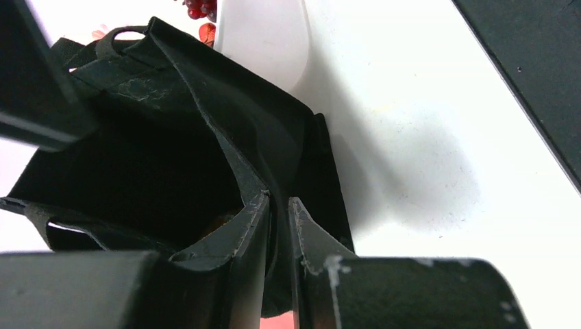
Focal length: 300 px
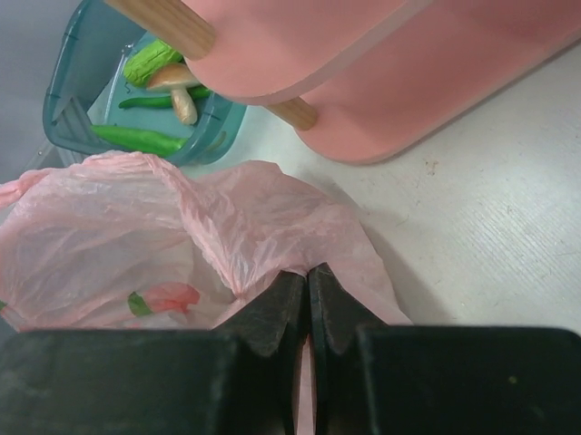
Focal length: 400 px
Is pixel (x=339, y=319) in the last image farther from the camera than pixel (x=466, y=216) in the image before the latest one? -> No.
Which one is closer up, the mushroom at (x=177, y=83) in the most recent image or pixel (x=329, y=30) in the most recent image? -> Pixel (x=329, y=30) in the most recent image.
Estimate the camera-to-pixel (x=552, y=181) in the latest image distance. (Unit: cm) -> 33.2 centimetres.
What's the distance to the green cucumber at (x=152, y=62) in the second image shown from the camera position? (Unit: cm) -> 58.1 centimetres.
